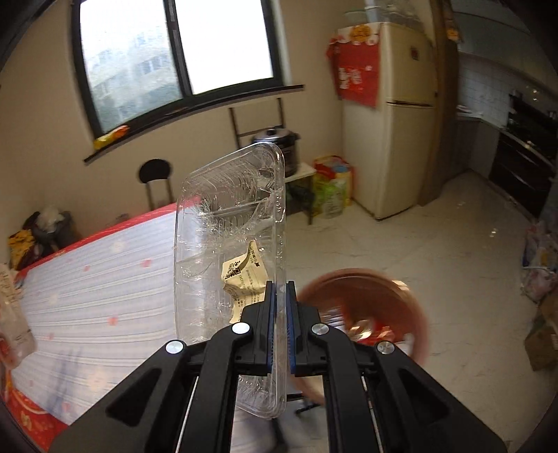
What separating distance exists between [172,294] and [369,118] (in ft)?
4.430

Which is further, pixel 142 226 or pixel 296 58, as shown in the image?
pixel 296 58

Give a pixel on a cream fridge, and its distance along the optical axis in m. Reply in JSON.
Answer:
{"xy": [394, 122], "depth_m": 0.959}

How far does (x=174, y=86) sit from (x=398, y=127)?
141.0 cm

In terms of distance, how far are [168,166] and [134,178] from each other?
18.74 inches

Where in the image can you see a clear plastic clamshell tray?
[223,244]

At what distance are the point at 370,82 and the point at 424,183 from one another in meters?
0.905

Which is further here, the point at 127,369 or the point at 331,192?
the point at 331,192

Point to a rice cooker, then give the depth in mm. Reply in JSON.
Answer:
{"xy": [289, 155], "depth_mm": 1122}

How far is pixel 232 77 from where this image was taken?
116.5 centimetres

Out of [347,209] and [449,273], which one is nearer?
[449,273]

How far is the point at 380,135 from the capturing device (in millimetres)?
1082

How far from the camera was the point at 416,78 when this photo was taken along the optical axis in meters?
0.804

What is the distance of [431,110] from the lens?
38.55 inches

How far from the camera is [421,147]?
3.750 ft

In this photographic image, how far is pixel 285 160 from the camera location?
1127mm

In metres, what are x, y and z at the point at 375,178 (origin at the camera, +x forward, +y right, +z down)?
(1.290, 0.650, -0.356)

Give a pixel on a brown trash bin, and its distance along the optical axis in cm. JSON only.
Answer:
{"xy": [376, 306], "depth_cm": 38.2}

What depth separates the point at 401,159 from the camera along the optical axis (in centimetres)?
115.0

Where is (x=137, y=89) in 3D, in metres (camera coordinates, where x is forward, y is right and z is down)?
(0.925, -0.905, -0.920)

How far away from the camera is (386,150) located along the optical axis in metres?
1.094
